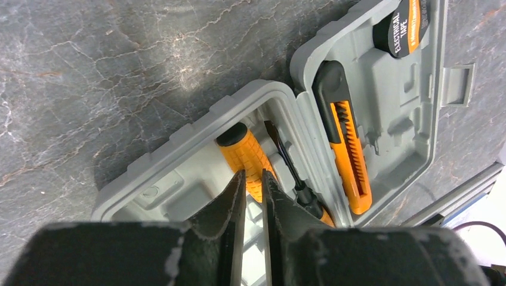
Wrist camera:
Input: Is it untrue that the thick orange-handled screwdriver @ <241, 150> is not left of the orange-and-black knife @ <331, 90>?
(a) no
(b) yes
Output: b
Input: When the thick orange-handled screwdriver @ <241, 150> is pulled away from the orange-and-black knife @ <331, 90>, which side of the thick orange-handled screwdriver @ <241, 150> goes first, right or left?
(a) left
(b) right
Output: a
